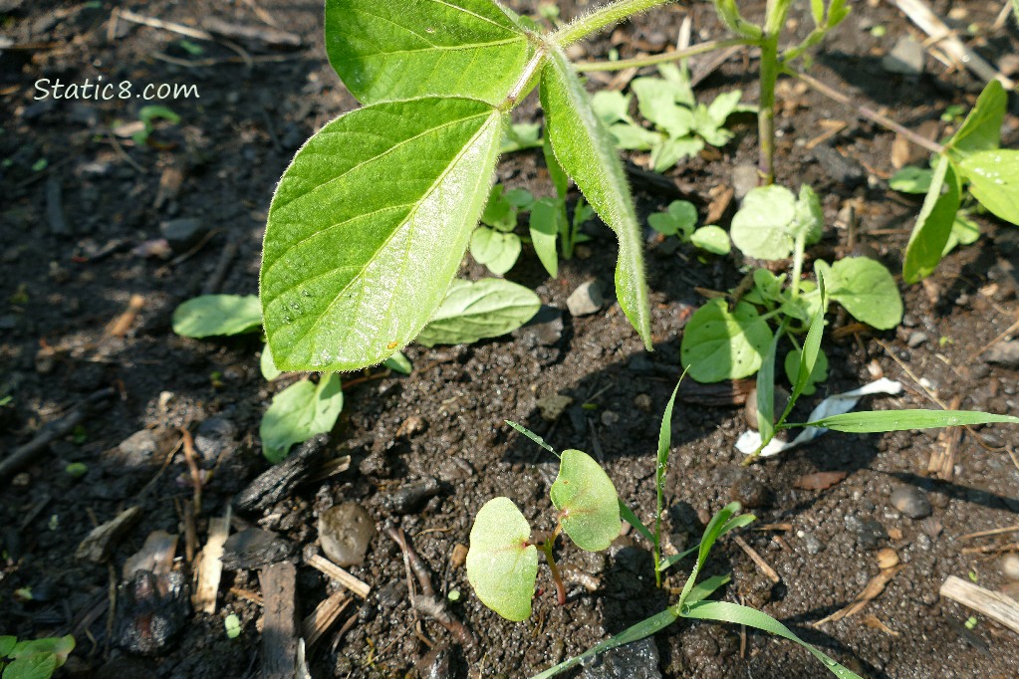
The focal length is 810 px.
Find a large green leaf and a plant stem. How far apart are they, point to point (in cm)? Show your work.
Large green leaf: at (596, 180), depth ≈ 12.9 cm
Plant stem: at (658, 58), depth ≈ 19.4 cm
Gap across the image ≈ 4.8 cm
Depth gap = 19.4 - 12.9 = 6.5 cm
Total distance = sqrt(gap across the image^2 + depth gap^2) = sqrt(4.8^2 + 6.5^2) = 8.1 cm
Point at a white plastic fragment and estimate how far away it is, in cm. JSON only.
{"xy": [818, 414], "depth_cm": 19.7}
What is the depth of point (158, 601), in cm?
17.7
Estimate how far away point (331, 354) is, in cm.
13.5
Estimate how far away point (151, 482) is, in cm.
19.6
